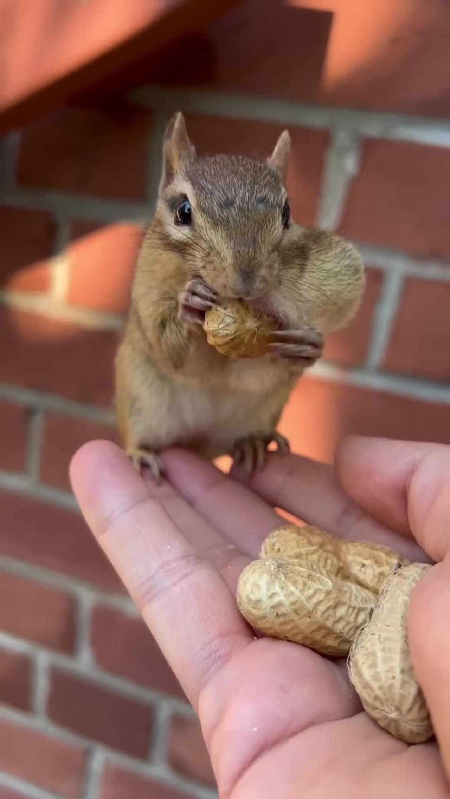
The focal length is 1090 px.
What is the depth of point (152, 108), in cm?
36.4
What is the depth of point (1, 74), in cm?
32.0
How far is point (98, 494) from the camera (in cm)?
32.0
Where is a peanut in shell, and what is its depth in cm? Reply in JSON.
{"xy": [391, 662], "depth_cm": 26.9}
